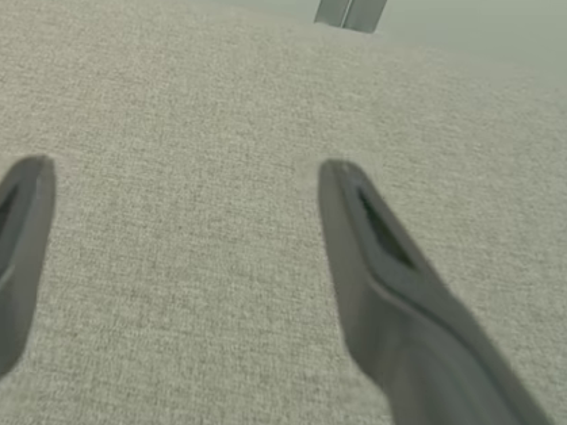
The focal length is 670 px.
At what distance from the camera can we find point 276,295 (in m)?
0.24

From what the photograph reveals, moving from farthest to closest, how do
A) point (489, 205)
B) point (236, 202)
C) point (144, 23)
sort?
1. point (144, 23)
2. point (489, 205)
3. point (236, 202)

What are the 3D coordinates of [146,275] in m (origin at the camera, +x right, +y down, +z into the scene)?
(-0.047, 0.022, 0.231)

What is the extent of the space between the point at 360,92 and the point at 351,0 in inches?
16.71

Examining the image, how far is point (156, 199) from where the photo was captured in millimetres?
260

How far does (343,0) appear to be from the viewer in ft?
2.47

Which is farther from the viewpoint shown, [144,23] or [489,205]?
[144,23]

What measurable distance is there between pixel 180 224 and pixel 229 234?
0.02 metres

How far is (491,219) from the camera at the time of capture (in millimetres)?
307

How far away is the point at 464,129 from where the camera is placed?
0.36m

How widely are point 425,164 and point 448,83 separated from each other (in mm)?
106

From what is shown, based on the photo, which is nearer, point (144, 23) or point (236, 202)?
point (236, 202)

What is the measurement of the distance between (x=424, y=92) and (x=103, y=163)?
0.20 meters

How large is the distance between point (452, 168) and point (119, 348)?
0.19 meters

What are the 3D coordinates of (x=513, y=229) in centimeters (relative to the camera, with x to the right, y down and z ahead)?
(9.8, 0.6, 30.6)

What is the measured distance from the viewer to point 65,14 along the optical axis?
14.41 inches

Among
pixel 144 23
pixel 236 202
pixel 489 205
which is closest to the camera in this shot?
pixel 236 202

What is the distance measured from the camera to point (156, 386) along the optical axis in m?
0.20

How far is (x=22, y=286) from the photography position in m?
0.08

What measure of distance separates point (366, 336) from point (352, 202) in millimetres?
18

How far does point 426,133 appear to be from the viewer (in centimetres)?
35.0

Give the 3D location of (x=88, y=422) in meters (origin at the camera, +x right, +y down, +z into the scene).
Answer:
(-0.055, 0.060, 0.189)
